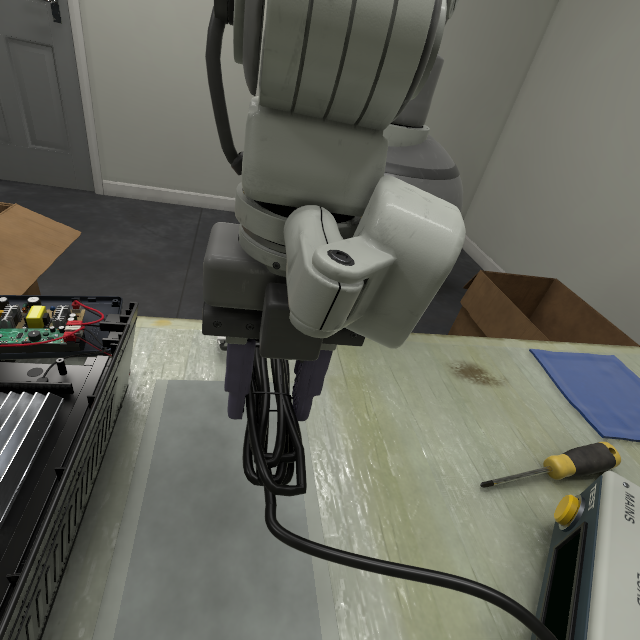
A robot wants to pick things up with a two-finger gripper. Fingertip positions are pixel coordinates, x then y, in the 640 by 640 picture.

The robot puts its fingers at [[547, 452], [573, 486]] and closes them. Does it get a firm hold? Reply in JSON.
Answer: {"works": true}

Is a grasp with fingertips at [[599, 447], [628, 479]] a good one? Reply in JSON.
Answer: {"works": false, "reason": "slips"}

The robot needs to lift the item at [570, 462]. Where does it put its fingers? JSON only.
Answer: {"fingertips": [[533, 455], [561, 490]]}

